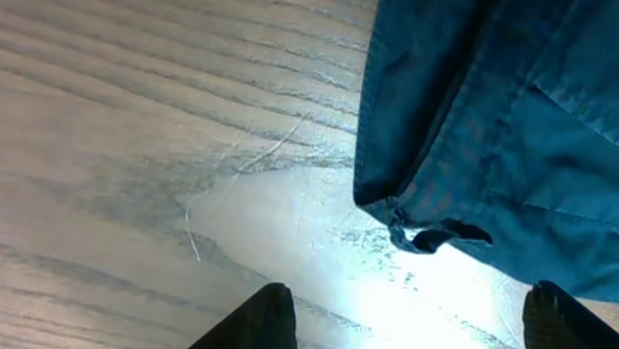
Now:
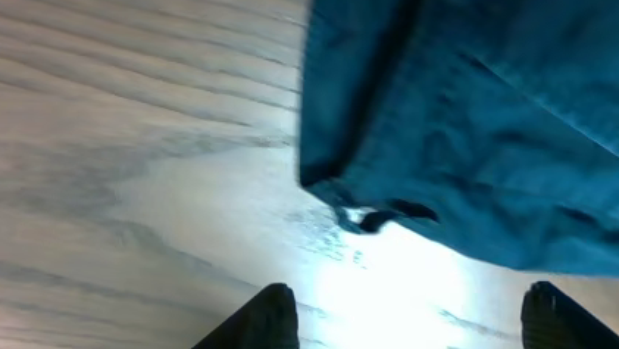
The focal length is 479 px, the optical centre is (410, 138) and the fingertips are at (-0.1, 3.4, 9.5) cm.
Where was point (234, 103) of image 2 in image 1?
[300, 125]
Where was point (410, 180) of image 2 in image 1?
[466, 201]
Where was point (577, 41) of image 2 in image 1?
out of view
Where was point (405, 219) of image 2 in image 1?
[460, 240]
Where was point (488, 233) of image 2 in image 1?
[541, 257]
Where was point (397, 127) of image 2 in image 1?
[454, 148]
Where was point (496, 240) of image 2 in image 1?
[548, 265]
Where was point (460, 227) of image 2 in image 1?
[513, 249]
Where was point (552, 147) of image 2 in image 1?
[607, 173]
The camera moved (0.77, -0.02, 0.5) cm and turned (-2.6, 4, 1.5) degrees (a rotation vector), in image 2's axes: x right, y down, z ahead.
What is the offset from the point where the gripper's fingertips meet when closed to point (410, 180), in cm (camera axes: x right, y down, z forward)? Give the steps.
Same point in image 1: (466, 201)
Lens distortion: small
Without the rotation = (466, 201) rotated by (2.6, -4, -1.5) degrees = (433, 178)
Disparity in x = 433 − 410 = 23 px
Pixels from centre = 433 − 410 = 23 px
Depth = (focal length × move right − pixels from centre × move ahead) ÷ disparity = (479 × 0.77 − 23 × 0.5) ÷ 23 = (368.83 − 11.5) ÷ 23 = 357.33 ÷ 23 = 15.5 cm
Right of the camera = (x − centre x) × depth ÷ focal length = (410 − 410) × 15.5 ÷ 479 = 0.0 cm
Down from the camera = (y − centre y) × depth ÷ focal length = (180 − 138) × 15.5 ÷ 479 = 1.4 cm
From the fingertips = (right, down, depth) − fingertips = (0.0, 1.4, 15.5) − (-0.1, 3.4, 9.5) = (0.1, -2.0, 6.0) cm
Between the fingers? no
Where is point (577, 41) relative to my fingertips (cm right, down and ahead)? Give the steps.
Same point in image 1: out of view, so can't triangulate
Estimated depth ≈ 14.8 cm
Right of the camera = (x − centre x) × depth ÷ focal length = (577 − 410) × 14.8 ÷ 479 = 5.2 cm
Down from the camera = (y − centre y) × depth ÷ focal length = (41 − 138) × 14.8 ÷ 479 = -3.0 cm
From the fingertips = (right, down, depth) − fingertips = (5.2, -3.0, 14.8) − (-0.1, 3.4, 9.5) = (5.3, -6.4, 5.3) cm
Between the fingers? no
